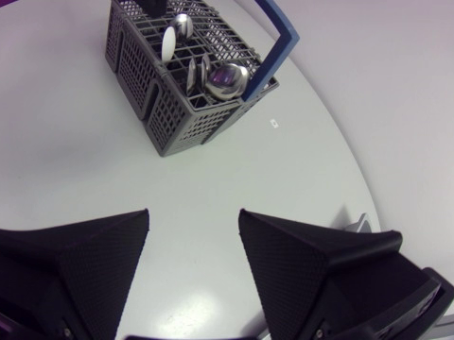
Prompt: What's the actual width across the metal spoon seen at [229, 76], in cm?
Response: 3.4

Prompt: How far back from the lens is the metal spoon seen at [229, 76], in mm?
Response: 180

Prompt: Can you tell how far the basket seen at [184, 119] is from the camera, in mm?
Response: 200

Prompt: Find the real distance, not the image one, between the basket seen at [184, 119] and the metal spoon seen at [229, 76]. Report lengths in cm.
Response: 5.7

